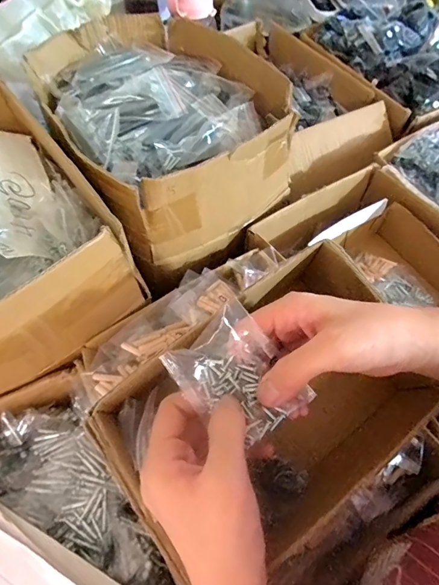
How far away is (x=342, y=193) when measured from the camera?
1.845ft

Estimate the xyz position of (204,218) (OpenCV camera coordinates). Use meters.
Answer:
(-0.018, -0.087, 0.443)

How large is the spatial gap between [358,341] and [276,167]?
0.326 metres

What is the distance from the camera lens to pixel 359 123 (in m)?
0.644

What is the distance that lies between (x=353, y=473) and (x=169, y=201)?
320 mm

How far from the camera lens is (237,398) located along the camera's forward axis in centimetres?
26.8

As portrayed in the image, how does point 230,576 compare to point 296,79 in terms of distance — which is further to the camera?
point 296,79

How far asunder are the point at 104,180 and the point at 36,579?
35.4cm

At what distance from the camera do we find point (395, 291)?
524 millimetres

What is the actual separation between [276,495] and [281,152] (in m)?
0.389

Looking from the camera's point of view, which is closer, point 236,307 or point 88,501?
point 236,307

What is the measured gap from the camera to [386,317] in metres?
0.251

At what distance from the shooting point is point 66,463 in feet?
1.249

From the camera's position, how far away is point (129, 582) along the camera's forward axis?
310mm

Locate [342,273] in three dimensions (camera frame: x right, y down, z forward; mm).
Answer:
(110, -17, 339)

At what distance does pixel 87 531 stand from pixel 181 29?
2.125ft

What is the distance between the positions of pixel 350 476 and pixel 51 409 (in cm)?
32.4

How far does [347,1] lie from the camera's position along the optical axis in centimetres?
87.2

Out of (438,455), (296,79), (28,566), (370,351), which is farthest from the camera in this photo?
(296,79)

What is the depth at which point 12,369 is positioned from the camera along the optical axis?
36.9 cm

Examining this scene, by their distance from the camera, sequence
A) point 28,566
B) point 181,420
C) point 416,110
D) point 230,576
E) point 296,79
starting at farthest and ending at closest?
point 296,79 > point 416,110 > point 28,566 > point 181,420 > point 230,576

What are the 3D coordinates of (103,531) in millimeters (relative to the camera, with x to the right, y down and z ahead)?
(-104, 214, 339)

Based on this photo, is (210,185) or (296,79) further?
(296,79)
